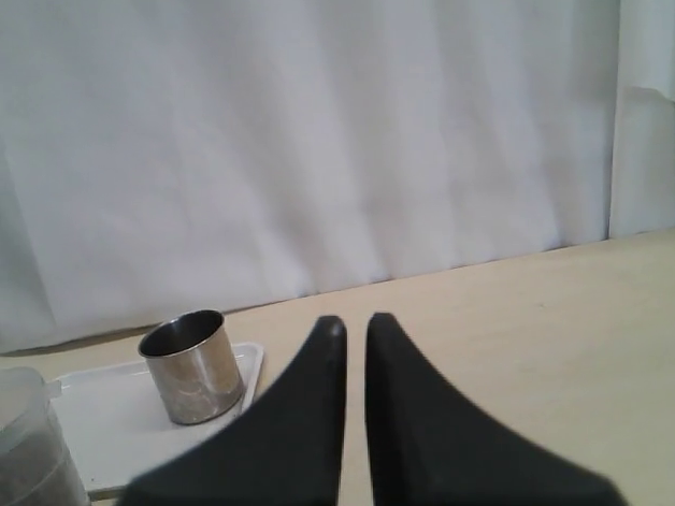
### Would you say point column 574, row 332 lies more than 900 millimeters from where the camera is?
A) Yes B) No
B

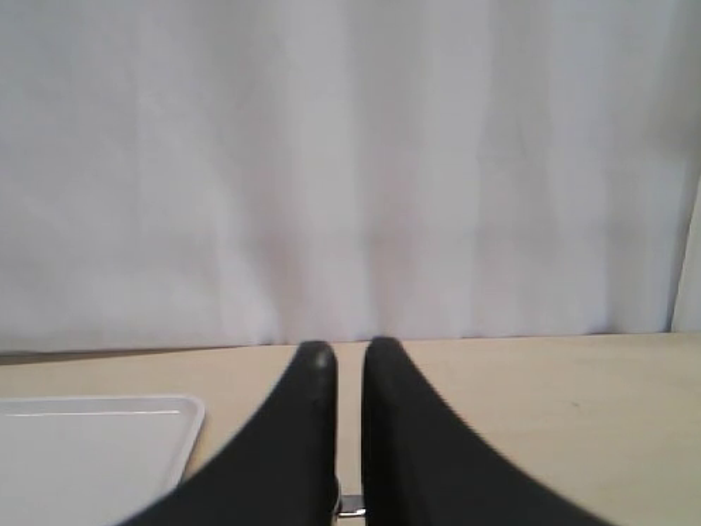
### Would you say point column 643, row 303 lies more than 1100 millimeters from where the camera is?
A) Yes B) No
B

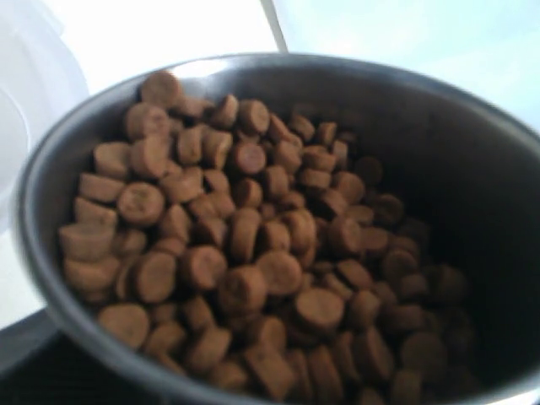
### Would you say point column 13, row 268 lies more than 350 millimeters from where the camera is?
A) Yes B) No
B

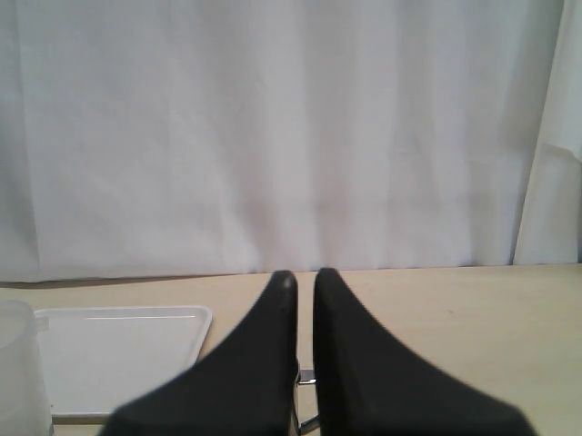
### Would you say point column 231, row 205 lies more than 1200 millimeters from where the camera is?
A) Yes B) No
B

